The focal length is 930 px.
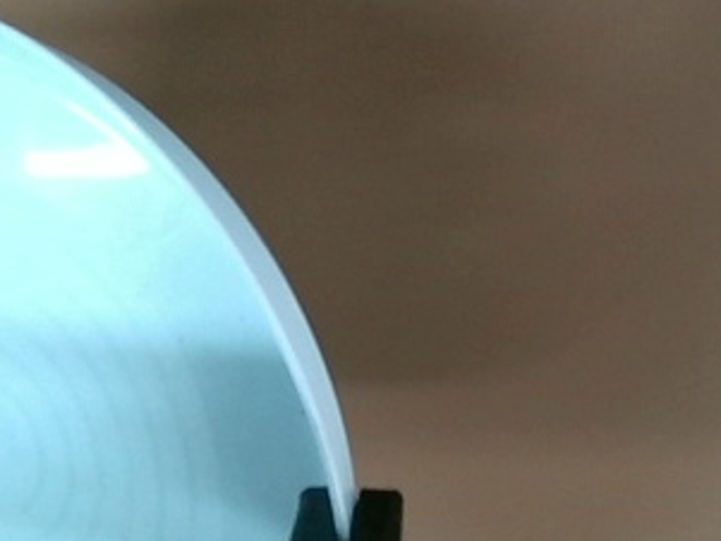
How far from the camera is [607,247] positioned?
37.9 centimetres

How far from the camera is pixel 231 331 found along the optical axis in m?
0.163

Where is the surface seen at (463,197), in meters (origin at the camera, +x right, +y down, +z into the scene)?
(0.042, -0.030, 0.377)

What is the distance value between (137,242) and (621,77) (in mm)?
236

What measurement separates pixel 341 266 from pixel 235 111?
8.1 cm

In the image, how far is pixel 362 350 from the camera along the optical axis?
0.423 metres

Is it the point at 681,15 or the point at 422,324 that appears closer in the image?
the point at 681,15

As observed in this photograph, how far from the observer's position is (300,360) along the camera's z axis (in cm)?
14.5

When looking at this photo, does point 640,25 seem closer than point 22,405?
No

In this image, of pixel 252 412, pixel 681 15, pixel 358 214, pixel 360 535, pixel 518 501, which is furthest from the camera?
pixel 518 501

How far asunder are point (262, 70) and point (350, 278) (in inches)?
3.88

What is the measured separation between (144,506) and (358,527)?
0.179ft

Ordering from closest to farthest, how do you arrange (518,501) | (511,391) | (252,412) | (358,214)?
(252,412) < (358,214) < (511,391) < (518,501)

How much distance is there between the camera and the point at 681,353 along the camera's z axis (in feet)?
1.313

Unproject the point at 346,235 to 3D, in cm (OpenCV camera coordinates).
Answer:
(-0.6, -1.5, 39.4)

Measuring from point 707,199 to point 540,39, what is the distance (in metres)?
0.095

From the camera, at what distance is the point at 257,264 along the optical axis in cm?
14.7

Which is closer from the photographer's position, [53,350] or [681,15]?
[53,350]

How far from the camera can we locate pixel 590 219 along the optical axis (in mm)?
374

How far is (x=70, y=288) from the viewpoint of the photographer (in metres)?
0.171

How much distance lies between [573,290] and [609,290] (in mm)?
15

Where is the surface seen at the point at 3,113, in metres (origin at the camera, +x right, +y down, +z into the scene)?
(-0.061, -0.027, 0.162)

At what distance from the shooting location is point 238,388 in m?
0.167
